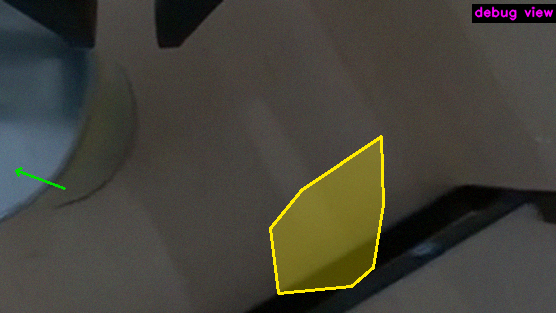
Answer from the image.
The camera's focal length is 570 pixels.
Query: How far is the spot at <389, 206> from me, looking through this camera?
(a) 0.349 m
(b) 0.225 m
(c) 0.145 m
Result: (b) 0.225 m
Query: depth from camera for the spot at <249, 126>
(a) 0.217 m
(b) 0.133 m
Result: (a) 0.217 m
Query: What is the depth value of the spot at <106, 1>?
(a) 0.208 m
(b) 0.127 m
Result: (a) 0.208 m
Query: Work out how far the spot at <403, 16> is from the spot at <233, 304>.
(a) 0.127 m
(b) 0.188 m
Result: (a) 0.127 m
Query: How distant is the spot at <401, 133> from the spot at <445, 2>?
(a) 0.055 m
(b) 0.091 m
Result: (a) 0.055 m
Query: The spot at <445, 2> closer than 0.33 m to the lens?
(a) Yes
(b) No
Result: (a) Yes
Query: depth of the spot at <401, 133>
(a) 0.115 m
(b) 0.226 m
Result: (b) 0.226 m
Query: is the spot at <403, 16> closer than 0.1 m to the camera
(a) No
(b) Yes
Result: (a) No
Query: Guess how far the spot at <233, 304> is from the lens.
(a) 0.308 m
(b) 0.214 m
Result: (b) 0.214 m
